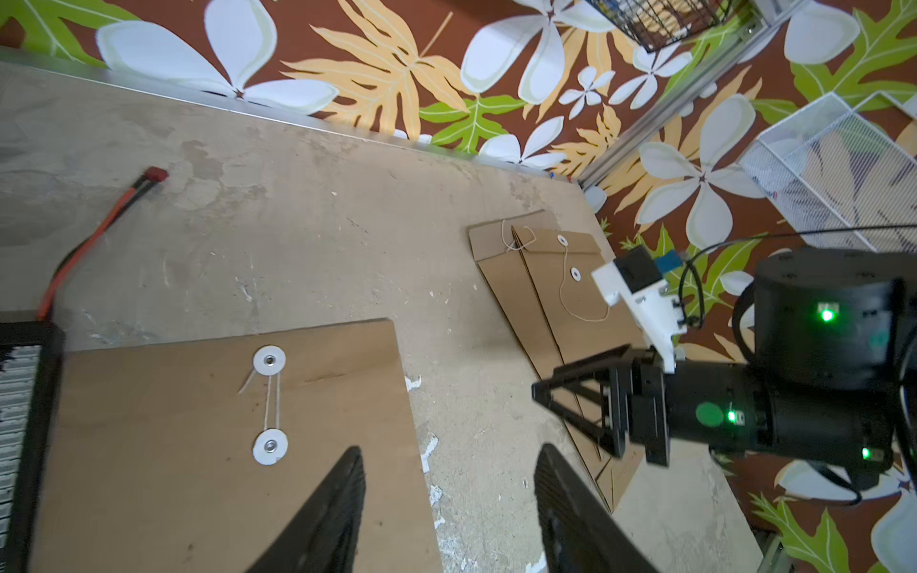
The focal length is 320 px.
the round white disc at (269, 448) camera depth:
9.9 in
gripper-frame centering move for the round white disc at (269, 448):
5.8 in left / 5.3 in down
